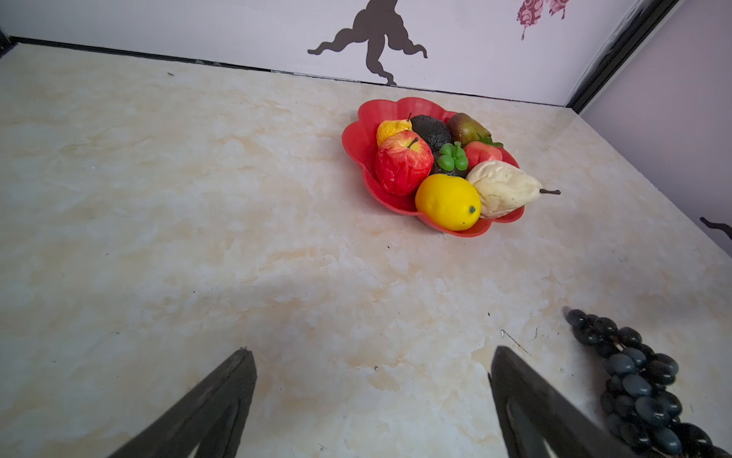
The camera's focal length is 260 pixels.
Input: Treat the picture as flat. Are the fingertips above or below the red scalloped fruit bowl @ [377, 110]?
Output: below
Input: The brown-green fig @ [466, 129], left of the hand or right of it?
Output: right
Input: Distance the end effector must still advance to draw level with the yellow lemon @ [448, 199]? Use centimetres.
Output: 19.2
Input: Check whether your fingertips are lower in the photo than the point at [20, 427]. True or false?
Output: false
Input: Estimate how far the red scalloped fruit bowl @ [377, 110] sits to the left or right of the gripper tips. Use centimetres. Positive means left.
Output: -1.3
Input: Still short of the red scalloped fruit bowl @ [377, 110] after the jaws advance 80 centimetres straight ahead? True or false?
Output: false
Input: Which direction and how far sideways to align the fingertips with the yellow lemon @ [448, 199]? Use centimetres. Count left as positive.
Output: -8.5
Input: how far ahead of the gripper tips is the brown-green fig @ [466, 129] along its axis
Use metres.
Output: 0.331
